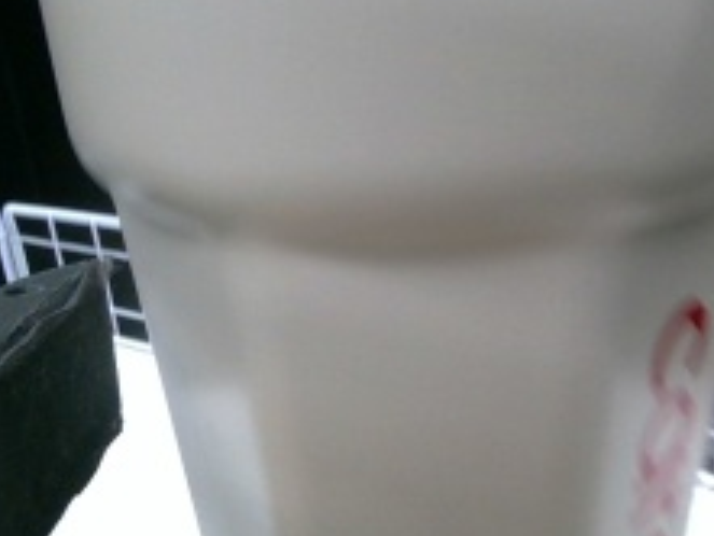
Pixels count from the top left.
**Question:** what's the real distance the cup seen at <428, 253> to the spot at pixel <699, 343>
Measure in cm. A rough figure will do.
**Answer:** approximately 4 centimeters

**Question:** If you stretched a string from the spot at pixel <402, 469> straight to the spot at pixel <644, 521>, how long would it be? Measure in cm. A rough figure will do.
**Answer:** approximately 3 centimeters

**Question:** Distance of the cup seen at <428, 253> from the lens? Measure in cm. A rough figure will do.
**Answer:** approximately 6 centimeters

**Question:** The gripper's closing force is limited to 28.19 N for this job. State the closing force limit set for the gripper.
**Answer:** The closing force limit is 28.19 N.

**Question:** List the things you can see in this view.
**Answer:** white cup, white wire rack, dark angular object

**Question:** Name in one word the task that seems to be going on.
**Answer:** Grasping

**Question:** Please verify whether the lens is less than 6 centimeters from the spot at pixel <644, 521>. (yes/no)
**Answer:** no

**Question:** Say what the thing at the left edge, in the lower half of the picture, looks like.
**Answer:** It is a dark grey, angular object with a rough edge, possibly part of the gripper.

